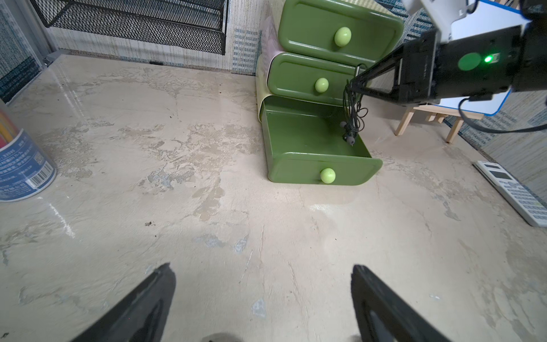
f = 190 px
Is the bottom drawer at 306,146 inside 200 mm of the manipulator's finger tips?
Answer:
no
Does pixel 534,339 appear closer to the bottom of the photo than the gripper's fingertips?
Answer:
yes
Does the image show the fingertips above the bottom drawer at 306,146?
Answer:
no
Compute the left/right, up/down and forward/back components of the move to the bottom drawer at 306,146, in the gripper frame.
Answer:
right: 88 mm / down: 58 mm / forward: 311 mm
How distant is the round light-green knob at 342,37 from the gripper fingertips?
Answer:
approximately 314 mm
